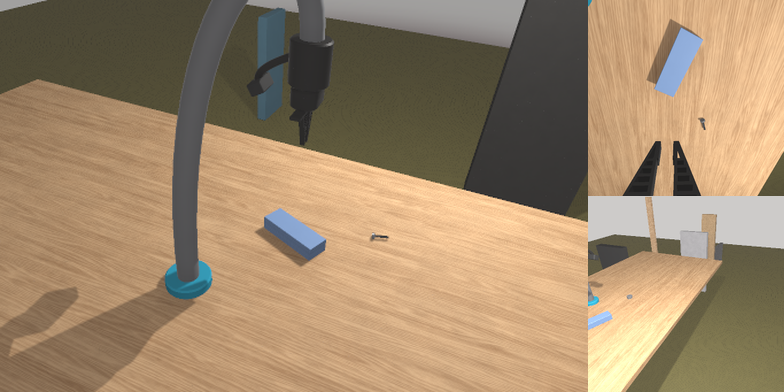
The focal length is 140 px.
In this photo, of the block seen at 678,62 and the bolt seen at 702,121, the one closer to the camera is the block.
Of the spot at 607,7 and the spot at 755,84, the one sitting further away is the spot at 755,84.
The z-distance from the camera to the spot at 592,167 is 49.4 cm.
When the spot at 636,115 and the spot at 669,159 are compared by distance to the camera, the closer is the spot at 636,115.
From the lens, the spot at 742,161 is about 50.3 cm away.
